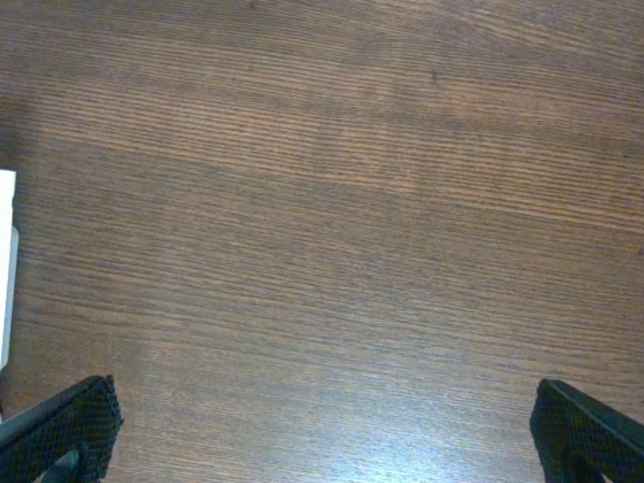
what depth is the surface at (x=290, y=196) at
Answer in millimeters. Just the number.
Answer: 247
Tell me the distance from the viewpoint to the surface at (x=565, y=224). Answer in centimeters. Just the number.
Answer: 25.3
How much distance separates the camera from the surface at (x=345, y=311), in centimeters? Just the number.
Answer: 24.8
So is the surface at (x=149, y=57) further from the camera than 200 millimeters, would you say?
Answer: Yes.
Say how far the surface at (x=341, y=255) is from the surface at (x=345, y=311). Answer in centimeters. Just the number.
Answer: 3.2
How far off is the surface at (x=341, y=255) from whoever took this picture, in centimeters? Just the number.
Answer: 24.8
